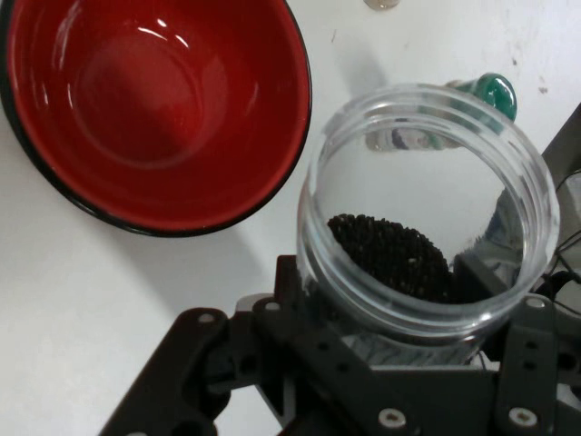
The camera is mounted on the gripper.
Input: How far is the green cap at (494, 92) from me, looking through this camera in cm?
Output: 32.6 cm.
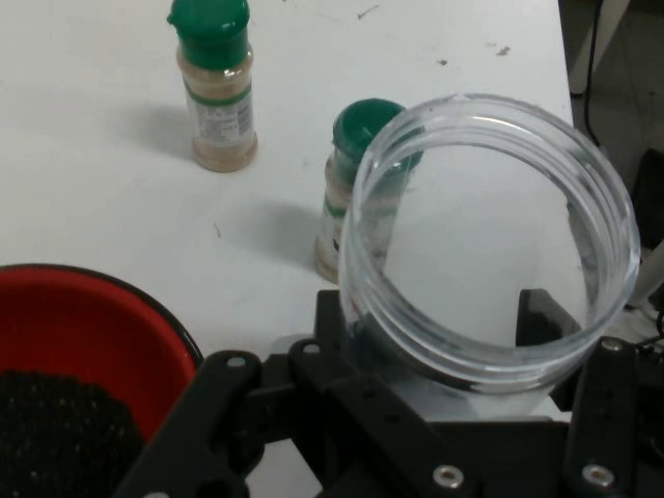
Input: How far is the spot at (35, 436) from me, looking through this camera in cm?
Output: 26.4 cm.
